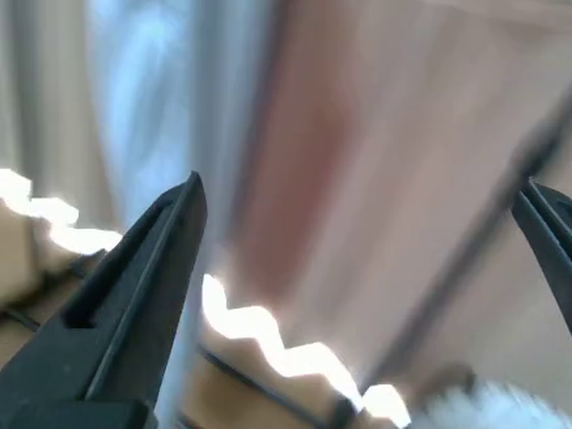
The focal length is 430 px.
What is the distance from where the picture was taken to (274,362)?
95.4 centimetres

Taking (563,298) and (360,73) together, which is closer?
(563,298)

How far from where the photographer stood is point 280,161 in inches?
26.95

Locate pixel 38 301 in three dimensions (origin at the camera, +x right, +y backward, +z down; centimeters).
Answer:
(-50.3, -92.9, 17.9)

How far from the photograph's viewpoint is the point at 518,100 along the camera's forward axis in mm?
492

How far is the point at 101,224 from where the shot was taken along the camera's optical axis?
0.968 metres

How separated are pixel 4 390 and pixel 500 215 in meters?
0.613

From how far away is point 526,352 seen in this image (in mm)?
711

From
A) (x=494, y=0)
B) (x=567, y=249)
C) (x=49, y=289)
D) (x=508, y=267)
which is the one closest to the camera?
(x=567, y=249)

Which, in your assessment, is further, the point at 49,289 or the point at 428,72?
the point at 49,289

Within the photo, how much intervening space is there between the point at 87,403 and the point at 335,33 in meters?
0.532

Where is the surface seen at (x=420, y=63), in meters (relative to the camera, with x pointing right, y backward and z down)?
(0.168, -0.513, -0.188)

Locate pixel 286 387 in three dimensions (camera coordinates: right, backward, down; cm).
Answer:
(0.3, -92.2, 37.4)

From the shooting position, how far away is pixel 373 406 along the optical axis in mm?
922

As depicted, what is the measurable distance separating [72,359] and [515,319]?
2.449 feet

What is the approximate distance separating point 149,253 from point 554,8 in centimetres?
50.0

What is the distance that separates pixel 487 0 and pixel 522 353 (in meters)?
0.592

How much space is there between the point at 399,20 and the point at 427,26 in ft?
0.111

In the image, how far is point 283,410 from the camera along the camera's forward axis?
88.7 cm

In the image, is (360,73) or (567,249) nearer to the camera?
(567,249)

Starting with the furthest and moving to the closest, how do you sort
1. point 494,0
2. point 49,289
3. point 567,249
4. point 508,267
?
1. point 49,289
2. point 508,267
3. point 494,0
4. point 567,249

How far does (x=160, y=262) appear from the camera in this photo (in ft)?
0.415

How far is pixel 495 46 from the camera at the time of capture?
1.539 ft
